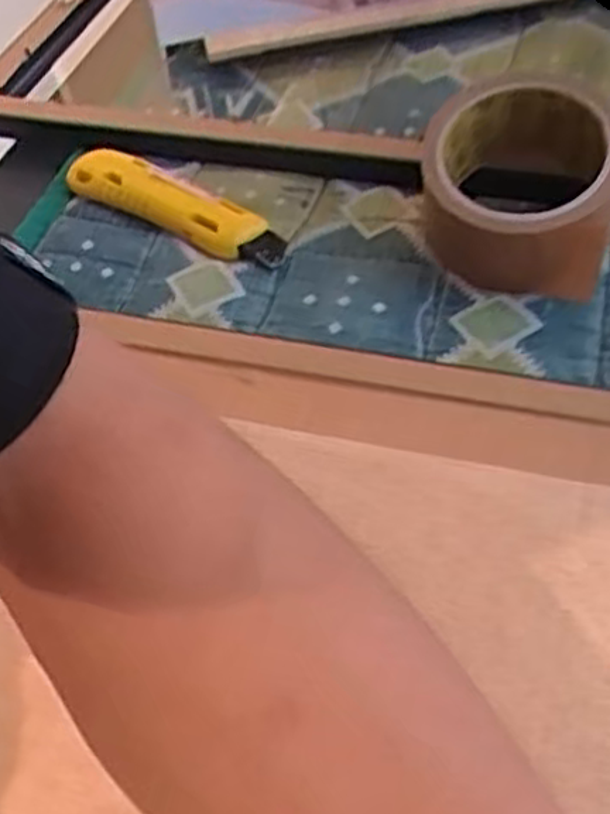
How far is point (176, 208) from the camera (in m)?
0.483
